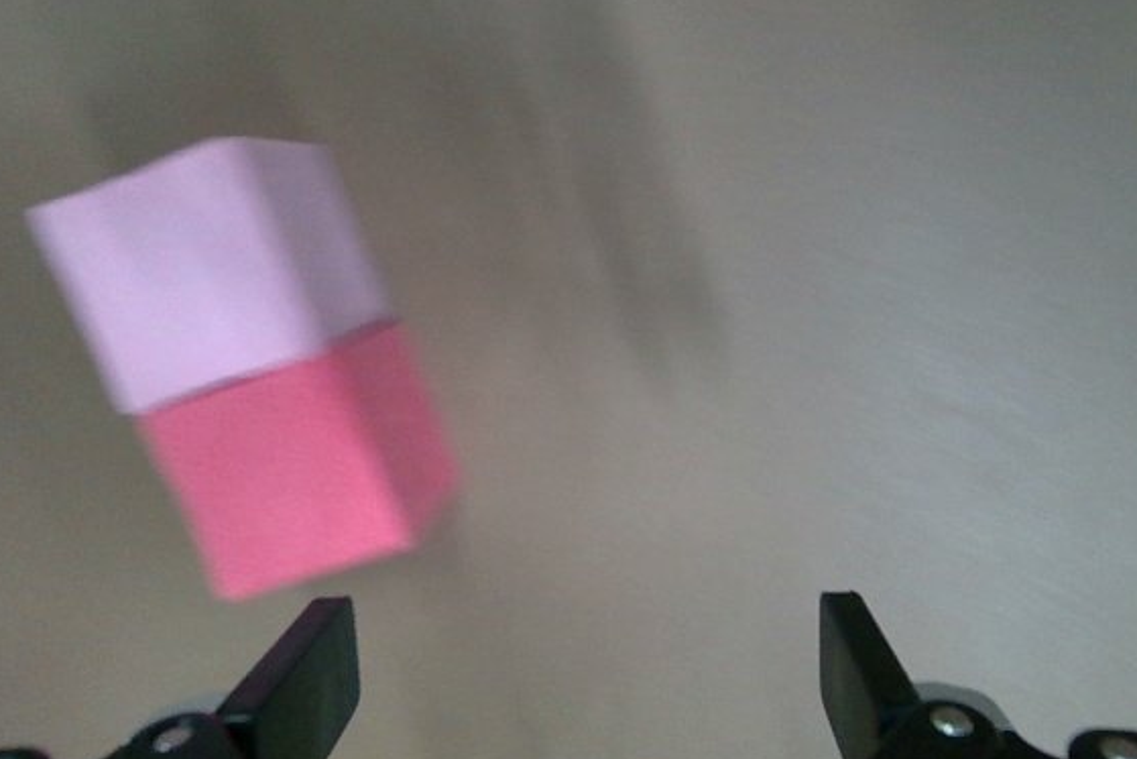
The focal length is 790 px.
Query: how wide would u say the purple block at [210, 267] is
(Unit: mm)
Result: 84mm
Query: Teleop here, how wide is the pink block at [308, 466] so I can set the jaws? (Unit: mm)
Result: 79mm
